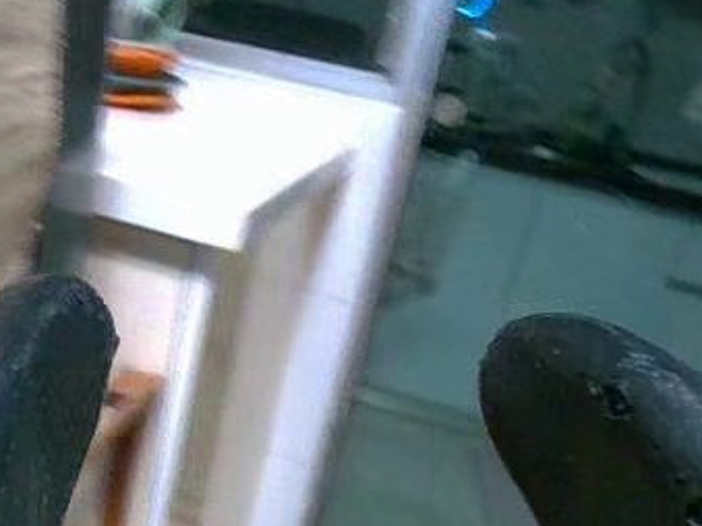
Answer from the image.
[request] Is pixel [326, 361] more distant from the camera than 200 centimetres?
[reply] No
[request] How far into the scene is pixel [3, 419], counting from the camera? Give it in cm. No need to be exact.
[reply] Approximately 6 centimetres
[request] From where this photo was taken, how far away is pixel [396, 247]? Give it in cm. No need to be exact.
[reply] Approximately 121 centimetres
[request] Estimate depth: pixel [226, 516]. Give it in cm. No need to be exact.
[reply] Approximately 99 centimetres
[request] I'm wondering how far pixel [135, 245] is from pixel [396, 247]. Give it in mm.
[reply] Approximately 601 millimetres
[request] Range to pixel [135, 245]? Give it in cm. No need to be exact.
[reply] Approximately 66 centimetres
